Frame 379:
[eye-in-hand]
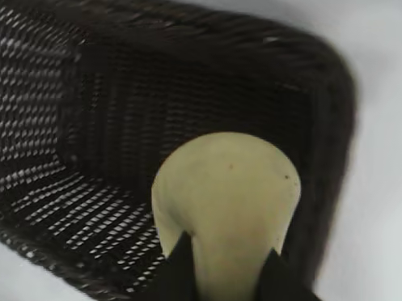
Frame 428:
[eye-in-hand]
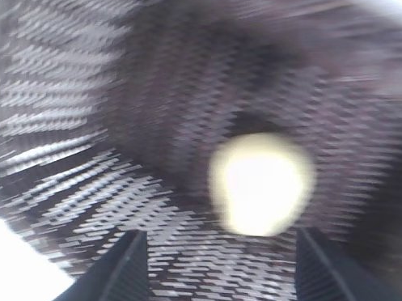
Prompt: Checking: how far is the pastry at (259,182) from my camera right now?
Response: 26.0 centimeters.

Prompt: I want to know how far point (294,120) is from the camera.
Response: 24.7 centimeters.

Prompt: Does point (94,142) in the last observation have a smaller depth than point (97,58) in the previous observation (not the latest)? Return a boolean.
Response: True

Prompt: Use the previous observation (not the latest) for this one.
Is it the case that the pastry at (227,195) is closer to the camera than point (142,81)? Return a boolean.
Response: True

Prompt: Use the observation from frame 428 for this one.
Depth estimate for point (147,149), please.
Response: 28.5 centimeters.

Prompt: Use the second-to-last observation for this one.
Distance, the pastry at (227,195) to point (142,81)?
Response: 25.2 centimeters.

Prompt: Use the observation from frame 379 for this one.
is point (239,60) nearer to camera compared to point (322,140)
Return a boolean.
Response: False

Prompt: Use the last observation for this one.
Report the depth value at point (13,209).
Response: 23.4 centimeters.

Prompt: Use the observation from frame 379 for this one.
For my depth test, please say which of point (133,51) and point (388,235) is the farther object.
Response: Point (133,51).

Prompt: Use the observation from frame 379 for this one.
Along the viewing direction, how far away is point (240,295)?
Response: 8.7 centimeters.

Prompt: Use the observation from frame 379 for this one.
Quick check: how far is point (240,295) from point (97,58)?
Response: 31.2 centimeters.

